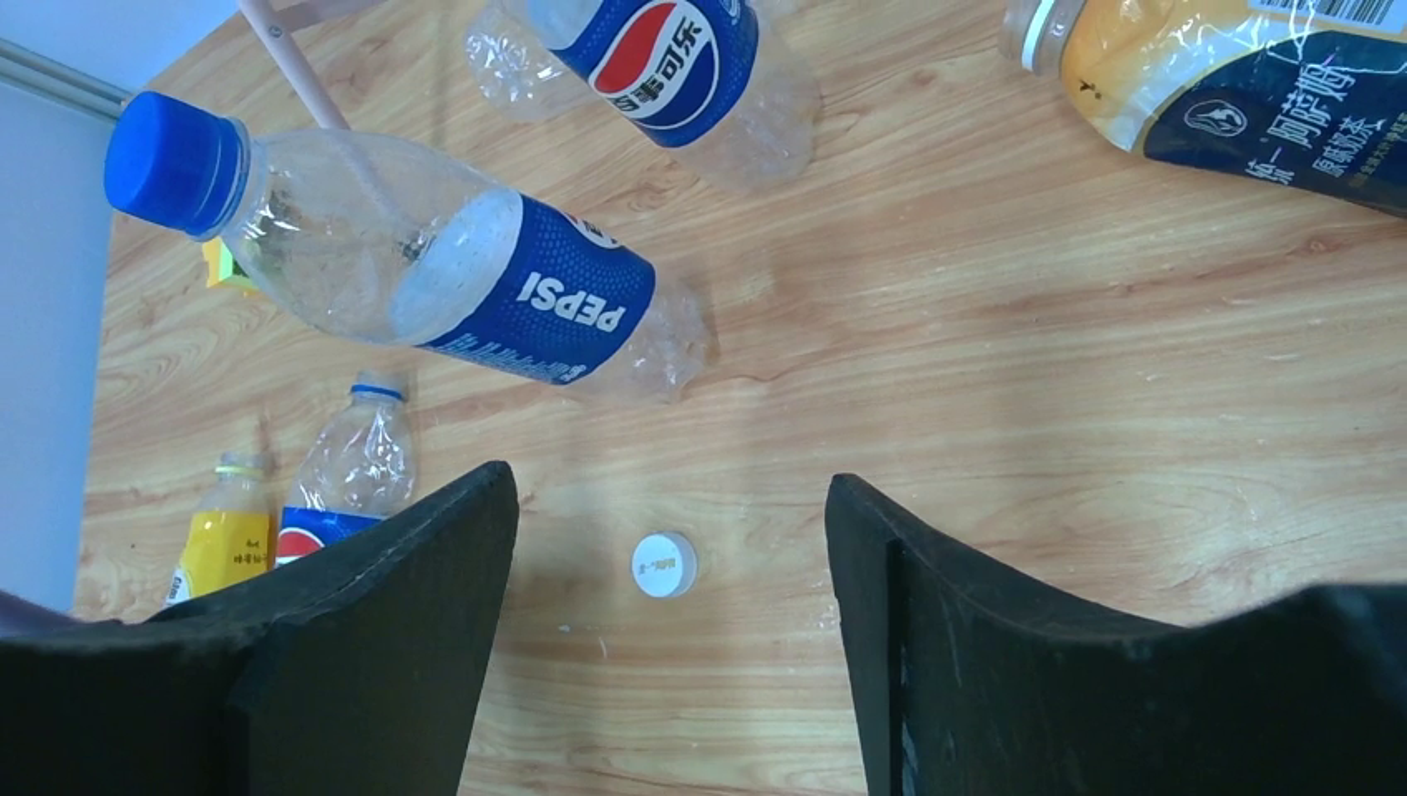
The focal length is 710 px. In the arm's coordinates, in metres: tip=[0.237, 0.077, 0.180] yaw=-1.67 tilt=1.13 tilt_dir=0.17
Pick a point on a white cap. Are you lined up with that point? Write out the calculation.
White cap: pixel (664, 566)
Spot straight below the gripper: (891, 500)
Offset right in the image ≈ -0.105 m
Offset up in the image ≈ -0.029 m
Image right, in the arm's axes = (cos(yaw), sin(yaw)) = (cos(-1.67), sin(-1.67)) = (-0.099, -0.995)
Image up, in the arm's axes = (-sin(yaw), cos(yaw)) = (0.995, -0.099)
Move = offset right × image right + offset up × image up = -0.105 × (-0.099, -0.995) + (-0.029) × (0.995, -0.099) = (-0.018, 0.107) m
Goal = tip + move = (0.237, 0.077) + (-0.018, 0.107) = (0.219, 0.184) m
Length of the move = √((-0.018)² + 0.107²) = 0.109 m
Lined up (within 0.02 m)? 0.109 ≥ 0.02, so no
